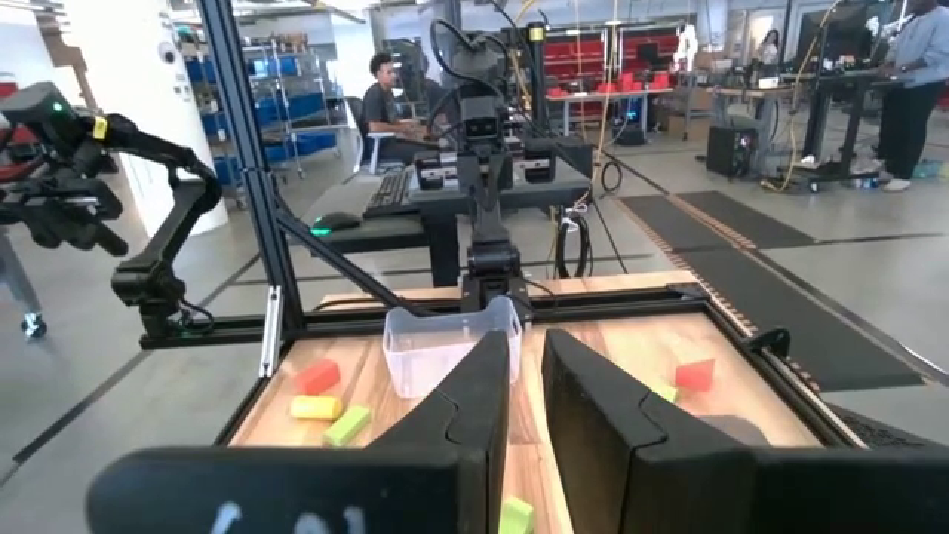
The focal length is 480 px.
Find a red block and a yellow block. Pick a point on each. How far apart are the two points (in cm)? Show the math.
Red block: at (318, 378), depth ≈ 69.2 cm
Yellow block: at (312, 407), depth ≈ 63.8 cm
Gap in the image plane ≈ 2.7 cm
Depth gap = 69.2 - 63.8 = 5.4 cm
Straight-line distance = √(gap in the image plane² + depth gap²) = √(2.7² + 5.4²) = 6.0 cm
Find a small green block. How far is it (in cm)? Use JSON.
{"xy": [515, 509], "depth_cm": 46.7}
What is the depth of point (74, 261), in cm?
369.8
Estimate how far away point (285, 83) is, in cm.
482.9
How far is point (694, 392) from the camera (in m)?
0.644
